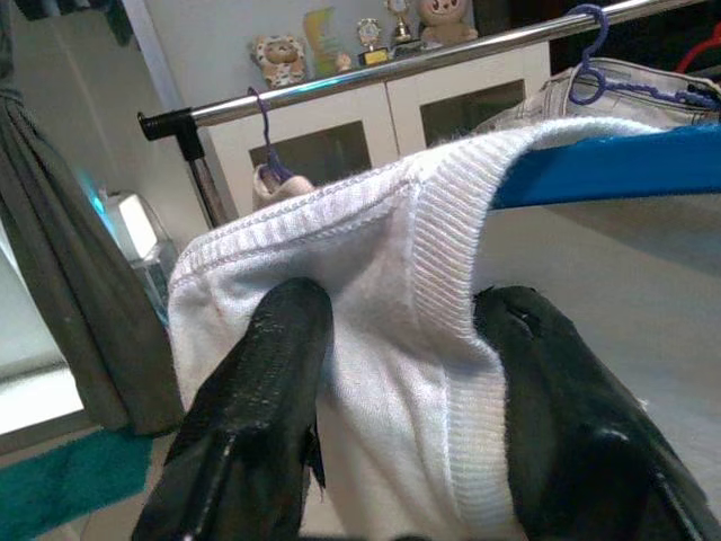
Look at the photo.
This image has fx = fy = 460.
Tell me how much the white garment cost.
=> I can't tell what the garment cost from the photo.
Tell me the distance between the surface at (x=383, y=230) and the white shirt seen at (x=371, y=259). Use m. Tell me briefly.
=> About 0.007 metres, straight-line.
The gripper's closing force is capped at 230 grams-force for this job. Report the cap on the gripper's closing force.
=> The closing force is capped at 230 grams-force.
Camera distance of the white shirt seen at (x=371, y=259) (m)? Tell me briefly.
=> Estimated at 0.086 metres.
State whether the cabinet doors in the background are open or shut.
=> The cabinet doors are shut.
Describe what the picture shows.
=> Two black gripper fingers are at the ribbed neckline of a white garment on a blue hanger, with a metal clothes rail, a white cabinet topped with figurines and trophies, and a dark curtain behind.
